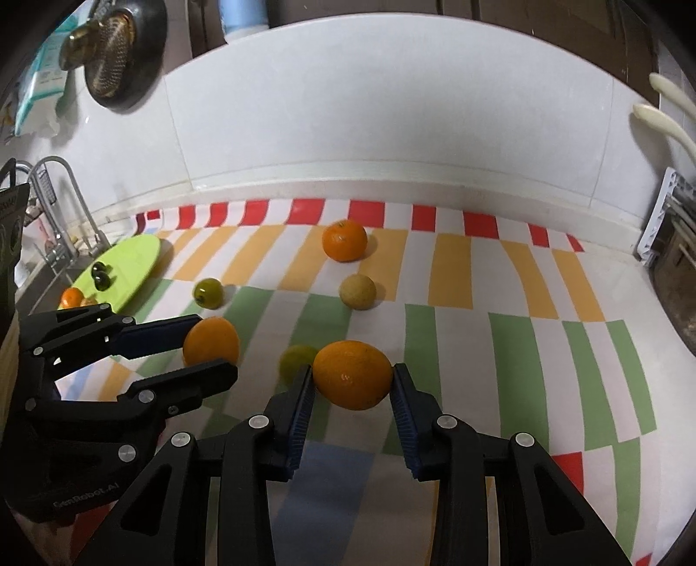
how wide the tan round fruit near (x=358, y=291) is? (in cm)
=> A gripper closing on the tan round fruit near (x=358, y=291) needs an opening of about 3.0 cm.
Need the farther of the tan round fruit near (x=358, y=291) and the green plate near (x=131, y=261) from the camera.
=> Of the tan round fruit near (x=358, y=291) and the green plate near (x=131, y=261), the one with the larger depth is the green plate.
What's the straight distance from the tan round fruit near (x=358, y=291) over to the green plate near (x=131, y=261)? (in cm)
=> The 3D distance between the tan round fruit near (x=358, y=291) and the green plate near (x=131, y=261) comes to 34.3 cm.
